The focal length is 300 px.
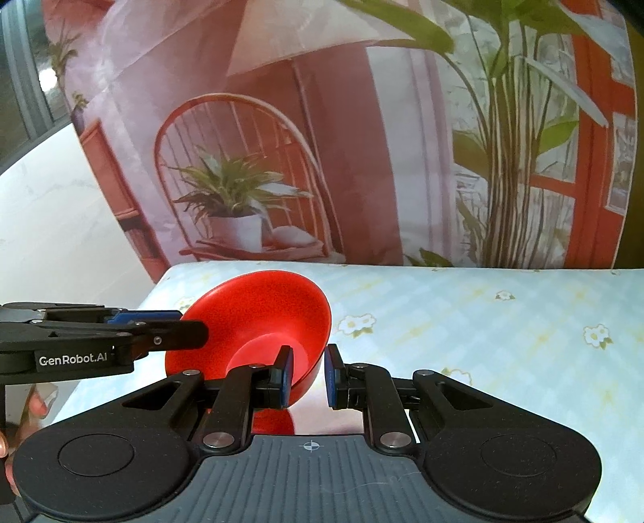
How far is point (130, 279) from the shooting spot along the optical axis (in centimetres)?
103.2

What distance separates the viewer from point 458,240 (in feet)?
1.429

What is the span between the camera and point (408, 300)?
1.226 feet

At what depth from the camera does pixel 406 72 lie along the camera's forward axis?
0.301 meters

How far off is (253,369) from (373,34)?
0.402 m

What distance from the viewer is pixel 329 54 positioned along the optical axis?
1.050 feet

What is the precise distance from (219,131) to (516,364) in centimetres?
56.2

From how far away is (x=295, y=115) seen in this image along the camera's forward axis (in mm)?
406

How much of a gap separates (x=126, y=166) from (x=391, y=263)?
0.678 meters

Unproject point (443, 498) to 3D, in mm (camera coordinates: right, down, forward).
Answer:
(24, 39, 40)

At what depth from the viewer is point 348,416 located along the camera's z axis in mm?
270

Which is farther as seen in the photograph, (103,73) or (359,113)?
(103,73)

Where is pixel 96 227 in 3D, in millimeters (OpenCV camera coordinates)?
(-773, -195, 882)

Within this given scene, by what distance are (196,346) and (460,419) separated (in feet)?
0.538

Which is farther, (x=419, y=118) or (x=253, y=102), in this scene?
(x=253, y=102)

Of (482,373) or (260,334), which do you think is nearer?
(260,334)

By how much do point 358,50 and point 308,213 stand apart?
29.3 centimetres

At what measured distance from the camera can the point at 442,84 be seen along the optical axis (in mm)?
293

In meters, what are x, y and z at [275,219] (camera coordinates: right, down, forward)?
(-0.064, -0.117, 0.560)

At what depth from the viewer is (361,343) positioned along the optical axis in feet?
1.110

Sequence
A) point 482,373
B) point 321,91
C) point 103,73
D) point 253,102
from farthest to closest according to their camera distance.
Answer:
point 103,73
point 253,102
point 321,91
point 482,373

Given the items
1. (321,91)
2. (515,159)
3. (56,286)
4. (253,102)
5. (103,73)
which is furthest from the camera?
(56,286)

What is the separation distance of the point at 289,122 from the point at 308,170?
0.086 meters
